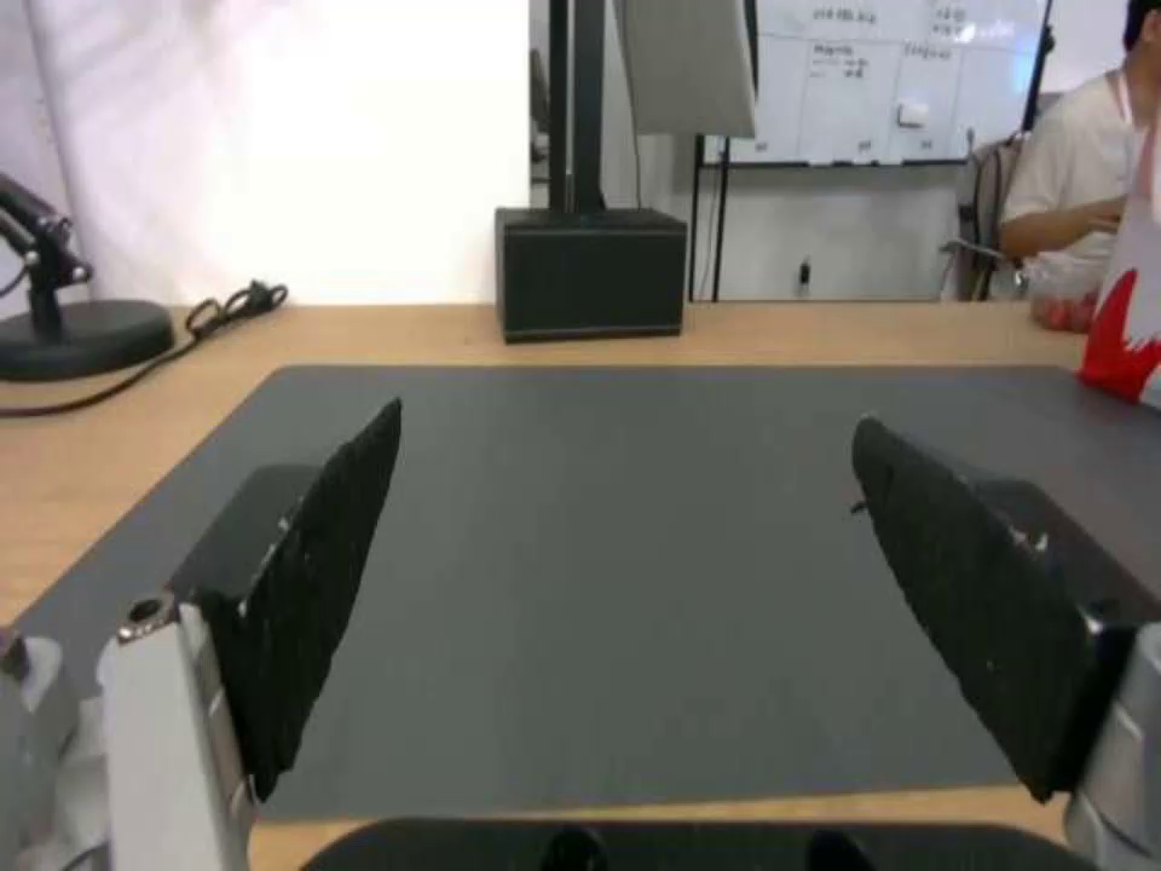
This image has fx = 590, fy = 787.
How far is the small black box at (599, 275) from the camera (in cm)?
62.8
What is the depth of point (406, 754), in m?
0.23
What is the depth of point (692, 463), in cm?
41.3
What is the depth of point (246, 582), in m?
0.08
